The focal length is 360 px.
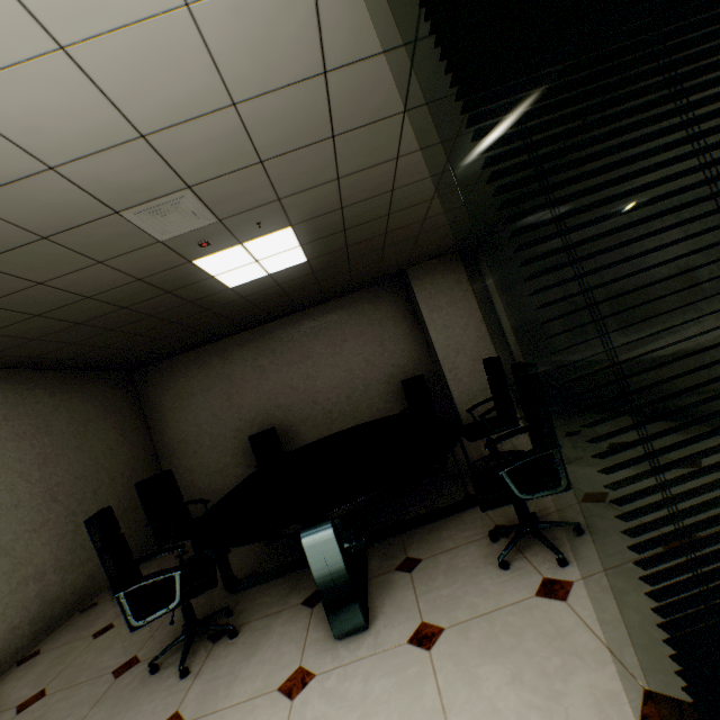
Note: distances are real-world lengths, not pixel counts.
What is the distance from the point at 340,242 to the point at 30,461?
449 centimetres

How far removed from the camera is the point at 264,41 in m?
1.61

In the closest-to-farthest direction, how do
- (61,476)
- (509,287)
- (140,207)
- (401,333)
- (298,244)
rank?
1. (140,207)
2. (298,244)
3. (61,476)
4. (509,287)
5. (401,333)

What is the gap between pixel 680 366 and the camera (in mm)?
3275

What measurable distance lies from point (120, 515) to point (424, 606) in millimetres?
5080

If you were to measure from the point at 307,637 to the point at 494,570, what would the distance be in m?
1.27

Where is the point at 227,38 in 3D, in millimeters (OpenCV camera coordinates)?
(-566, -1376, 1542)

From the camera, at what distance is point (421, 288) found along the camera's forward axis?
6359 mm

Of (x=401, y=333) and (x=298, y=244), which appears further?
(x=401, y=333)

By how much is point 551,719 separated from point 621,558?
3.39 feet

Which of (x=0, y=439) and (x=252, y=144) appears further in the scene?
(x=0, y=439)

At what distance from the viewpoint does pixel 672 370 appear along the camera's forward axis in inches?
133

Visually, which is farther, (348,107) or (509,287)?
(509,287)

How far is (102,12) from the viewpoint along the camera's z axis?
4.28ft

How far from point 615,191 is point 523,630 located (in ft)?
11.8

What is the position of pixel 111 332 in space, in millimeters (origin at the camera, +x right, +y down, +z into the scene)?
(-3047, -339, 4422)

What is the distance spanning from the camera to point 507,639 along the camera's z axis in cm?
176

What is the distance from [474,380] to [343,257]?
3204 mm

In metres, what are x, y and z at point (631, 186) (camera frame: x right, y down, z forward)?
(2.36, -1.51, 3.12)

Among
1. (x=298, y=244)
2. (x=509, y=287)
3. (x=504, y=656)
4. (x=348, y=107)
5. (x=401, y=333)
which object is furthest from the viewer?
(x=401, y=333)

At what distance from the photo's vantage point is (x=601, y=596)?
71.6 inches

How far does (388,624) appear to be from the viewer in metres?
2.16

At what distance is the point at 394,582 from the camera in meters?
2.56
